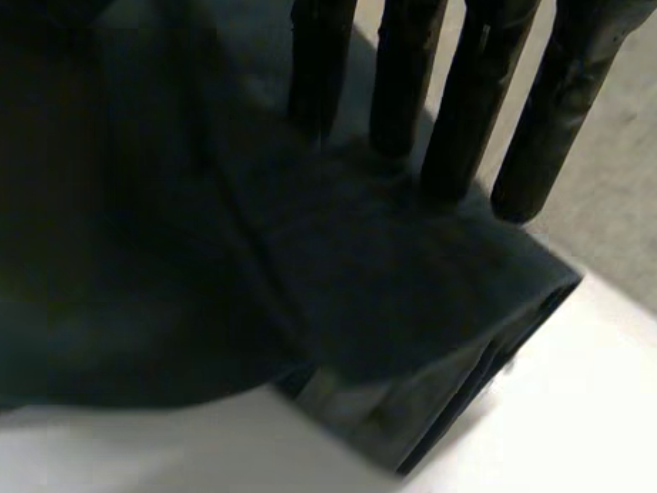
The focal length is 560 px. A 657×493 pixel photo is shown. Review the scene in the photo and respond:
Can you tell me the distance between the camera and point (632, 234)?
23.71 inches

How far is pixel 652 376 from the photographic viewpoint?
46.5 centimetres

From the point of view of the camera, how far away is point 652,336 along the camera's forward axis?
0.535 m

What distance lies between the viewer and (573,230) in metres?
0.634

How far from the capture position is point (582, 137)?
0.622 meters

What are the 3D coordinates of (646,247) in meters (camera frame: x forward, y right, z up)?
(0.595, 0.334, -0.001)

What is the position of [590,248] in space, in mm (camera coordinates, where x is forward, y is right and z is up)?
(625, 290, -3)

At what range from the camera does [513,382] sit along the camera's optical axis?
1.218ft

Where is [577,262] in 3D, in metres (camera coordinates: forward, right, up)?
(0.631, 0.278, -0.019)

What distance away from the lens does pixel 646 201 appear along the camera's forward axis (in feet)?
1.945

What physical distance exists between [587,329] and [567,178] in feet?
0.690

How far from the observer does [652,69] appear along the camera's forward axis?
1.911 feet

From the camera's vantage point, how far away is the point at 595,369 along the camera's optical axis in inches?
17.08
